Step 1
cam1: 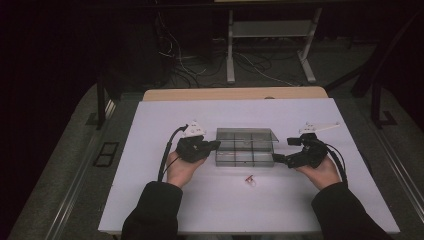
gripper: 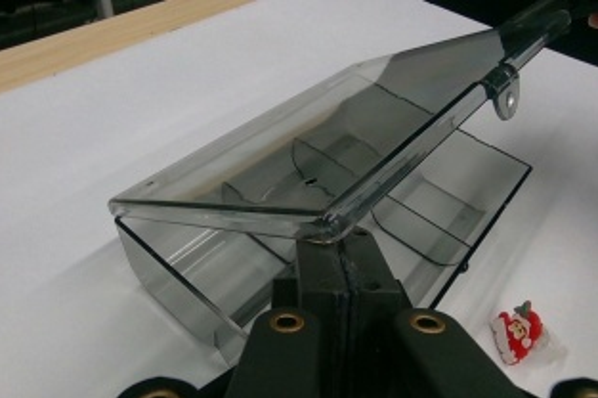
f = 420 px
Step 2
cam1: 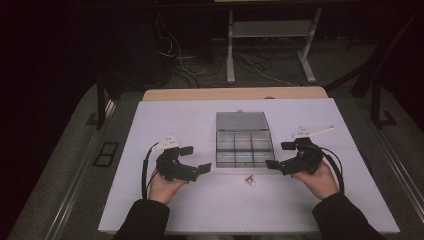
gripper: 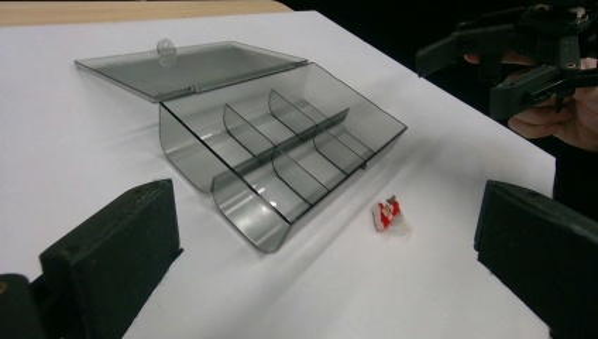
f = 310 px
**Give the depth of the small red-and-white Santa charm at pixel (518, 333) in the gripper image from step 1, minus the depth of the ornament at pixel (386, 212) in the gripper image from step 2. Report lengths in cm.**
-5.5

